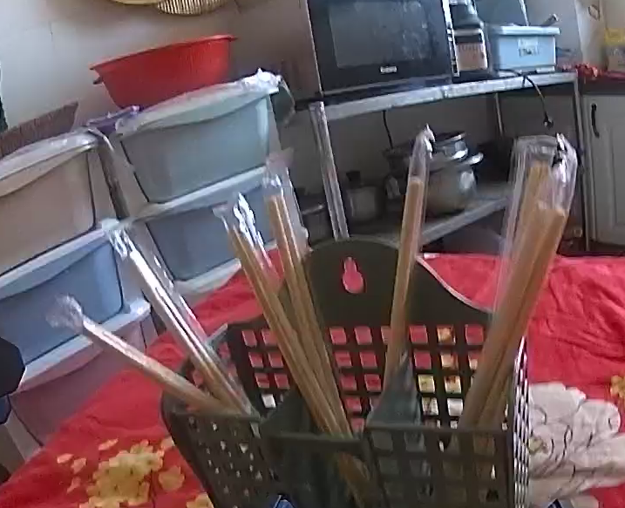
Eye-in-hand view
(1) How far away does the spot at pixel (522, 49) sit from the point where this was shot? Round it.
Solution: approx. 5 ft
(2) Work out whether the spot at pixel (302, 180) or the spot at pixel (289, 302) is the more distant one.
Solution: the spot at pixel (302, 180)
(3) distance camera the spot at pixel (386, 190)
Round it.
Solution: approx. 5 ft
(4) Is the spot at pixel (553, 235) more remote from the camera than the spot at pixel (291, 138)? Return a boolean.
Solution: false
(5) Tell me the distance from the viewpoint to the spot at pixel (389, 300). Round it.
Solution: approx. 1 ft
